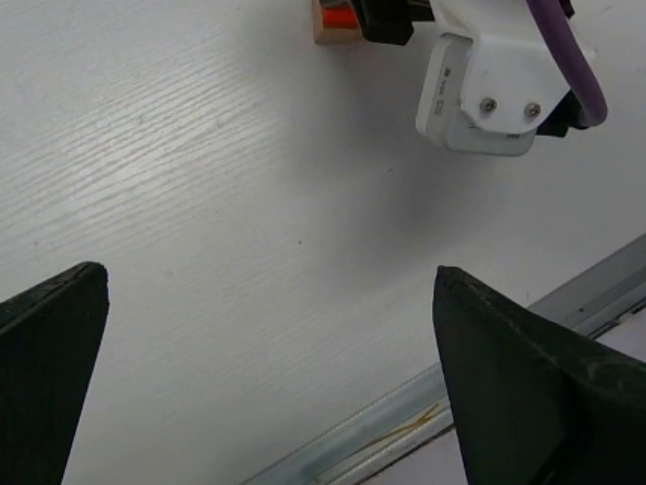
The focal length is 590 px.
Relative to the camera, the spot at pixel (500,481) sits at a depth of 0.106 meters.
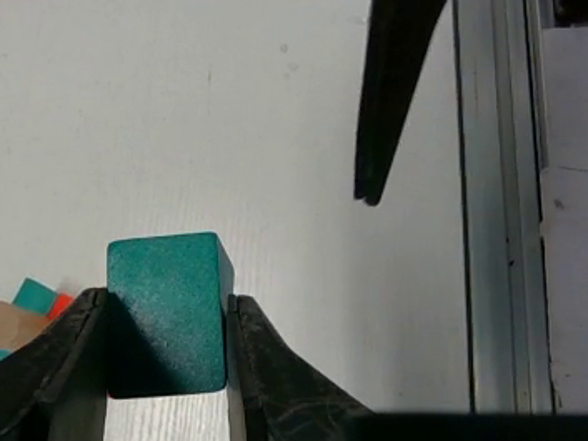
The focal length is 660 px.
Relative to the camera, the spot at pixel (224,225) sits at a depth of 0.409 meters.
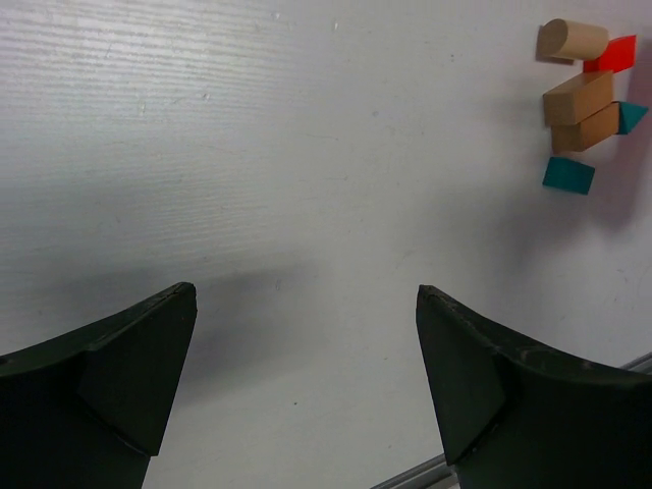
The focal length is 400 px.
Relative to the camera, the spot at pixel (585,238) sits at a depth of 0.397 meters.
